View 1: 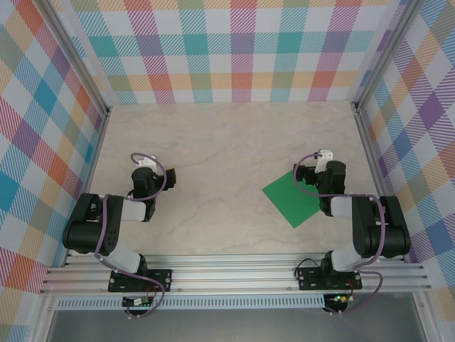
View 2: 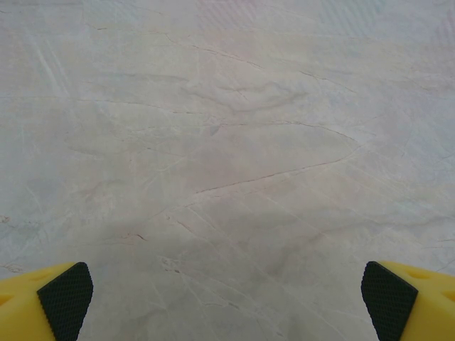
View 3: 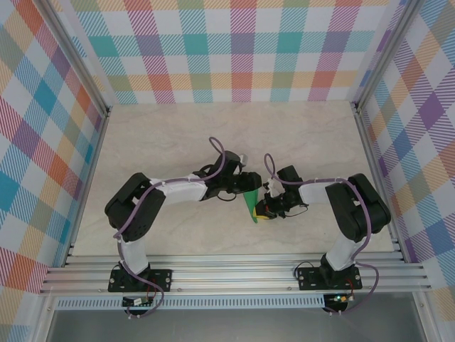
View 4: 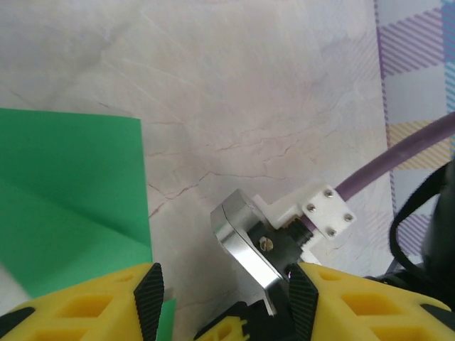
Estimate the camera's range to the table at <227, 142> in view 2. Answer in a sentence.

I'd estimate 0.191 meters.

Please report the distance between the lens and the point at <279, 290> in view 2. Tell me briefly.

Roughly 0.137 meters from the viewpoint.

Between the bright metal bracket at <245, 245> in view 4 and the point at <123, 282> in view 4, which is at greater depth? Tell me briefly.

The bright metal bracket at <245, 245> in view 4.

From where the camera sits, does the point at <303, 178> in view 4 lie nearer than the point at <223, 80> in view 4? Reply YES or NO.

NO.

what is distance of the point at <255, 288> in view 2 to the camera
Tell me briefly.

Depth: 0.137 meters.

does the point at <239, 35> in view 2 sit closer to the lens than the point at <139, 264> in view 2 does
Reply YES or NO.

NO.

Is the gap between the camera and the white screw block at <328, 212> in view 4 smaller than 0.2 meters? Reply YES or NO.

YES.

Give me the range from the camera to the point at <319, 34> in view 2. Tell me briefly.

Maybe 0.278 meters.

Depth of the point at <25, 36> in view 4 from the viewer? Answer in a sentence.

That's 0.113 meters.

